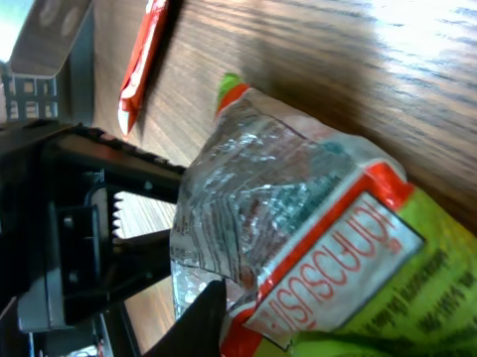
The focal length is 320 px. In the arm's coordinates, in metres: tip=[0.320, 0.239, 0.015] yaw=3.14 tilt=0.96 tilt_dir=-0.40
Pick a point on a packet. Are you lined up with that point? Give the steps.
Packet: at (359, 274)
Going straight down, the gripper lands at: (261, 295)
Gap right in the picture ≈ 0.031 m
Gap up in the picture ≈ 0.016 m
Picture right, in the arm's axes = (cos(yaw), sin(yaw)) = (cos(3.14), sin(3.14)) = (-1.000, 0.002)
Picture up, in the arm's axes = (-sin(yaw), cos(yaw)) = (-0.002, -1.000)
Move = gap right · picture right + gap up · picture up = 0.031 · (-1.000, 0.002) + 0.016 · (-0.002, -1.000) = (-0.031, -0.016) m
Goal = tip + move = (0.320, 0.239) + (-0.031, -0.016) = (0.289, 0.223) m
Length of the move = √((-0.031)² + (-0.016)²) = 0.035 m
Lined up (within 0.02 m)? 0.035 ≥ 0.02, so no
